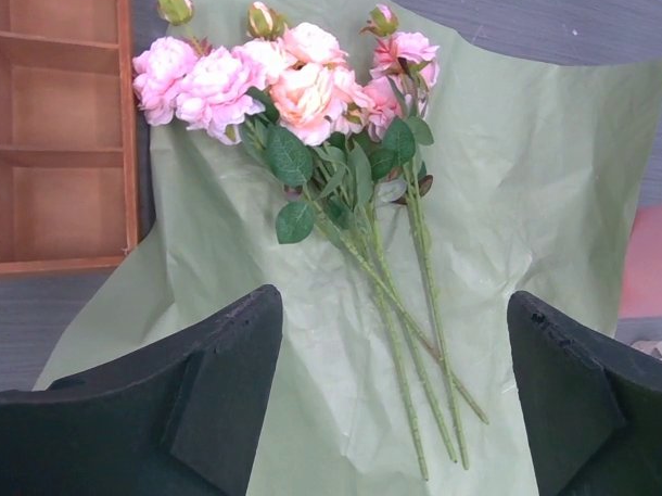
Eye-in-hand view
Query: Estimate the peach bloom near 309,105's real width, not how big it looks in the image. A rough figure will do.
Result: 47 mm
Query: Give me the range from the camera to the flower near 165,62. A rough figure will do.
Result: 366 mm
Query: Give me the range from the camera to the wooden tray. A rough figure will do.
Result: 372 mm
Query: Checking: how far is the peach bloom near 309,105 from my camera right now? A rough figure will do.
Result: 381 mm
Query: Taking depth into account, what's the distance between the wooden tray near 37,104 and the peach bloom near 309,105? A rough figure will do.
Result: 218 mm
